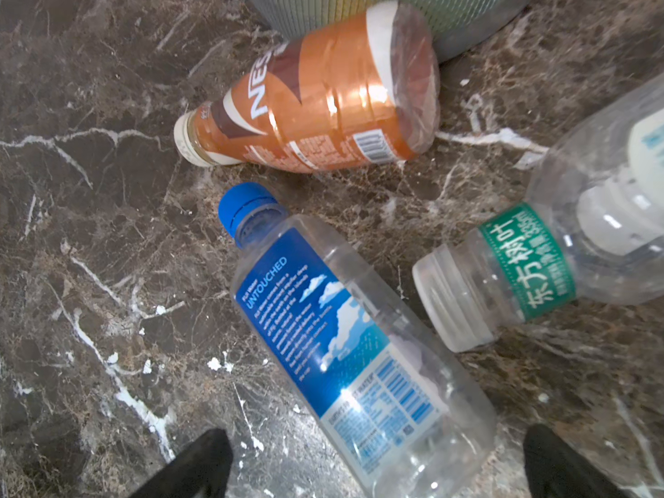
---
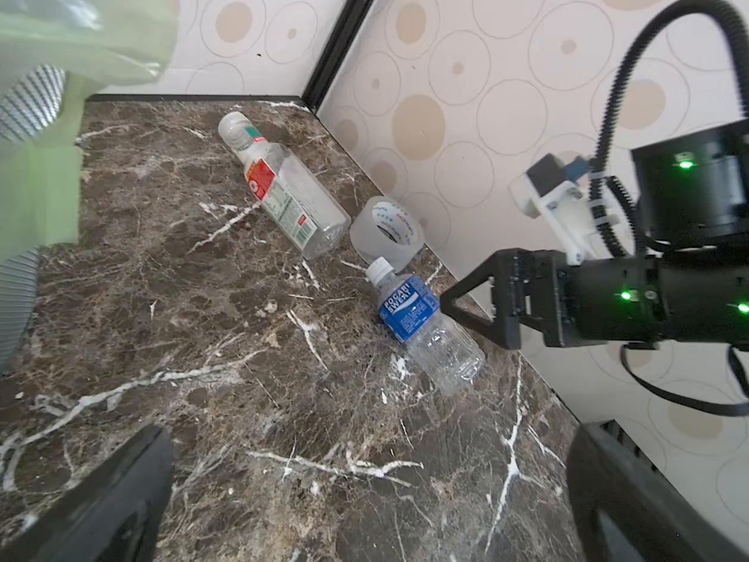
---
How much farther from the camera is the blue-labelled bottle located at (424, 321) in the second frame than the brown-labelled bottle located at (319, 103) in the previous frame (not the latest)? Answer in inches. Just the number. 12.4
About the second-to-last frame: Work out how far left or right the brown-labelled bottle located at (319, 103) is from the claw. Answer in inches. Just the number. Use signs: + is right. -0.9
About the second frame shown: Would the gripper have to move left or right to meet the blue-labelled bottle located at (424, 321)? right
